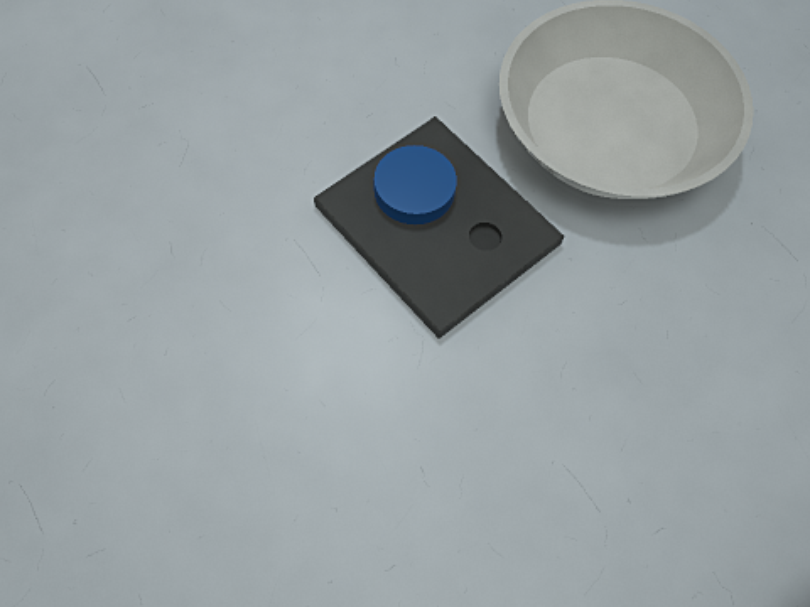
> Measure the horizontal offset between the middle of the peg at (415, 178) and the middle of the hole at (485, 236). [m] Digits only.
0.04
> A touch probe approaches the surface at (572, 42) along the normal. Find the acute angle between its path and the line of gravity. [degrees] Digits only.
57
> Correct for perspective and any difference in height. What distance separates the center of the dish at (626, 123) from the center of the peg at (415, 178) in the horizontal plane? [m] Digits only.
0.12
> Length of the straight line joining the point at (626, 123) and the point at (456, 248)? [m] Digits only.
0.12
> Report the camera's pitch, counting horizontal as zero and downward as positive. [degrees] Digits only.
64
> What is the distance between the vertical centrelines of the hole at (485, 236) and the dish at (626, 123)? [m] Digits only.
0.10
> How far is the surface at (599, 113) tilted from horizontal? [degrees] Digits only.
0
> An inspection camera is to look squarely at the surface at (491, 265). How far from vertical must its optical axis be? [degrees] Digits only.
0
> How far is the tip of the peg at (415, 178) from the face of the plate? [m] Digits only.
0.01
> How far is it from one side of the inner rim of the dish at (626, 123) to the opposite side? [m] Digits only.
0.12
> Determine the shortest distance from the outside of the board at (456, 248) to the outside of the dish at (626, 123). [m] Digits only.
0.02
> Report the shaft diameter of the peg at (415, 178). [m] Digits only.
0.04
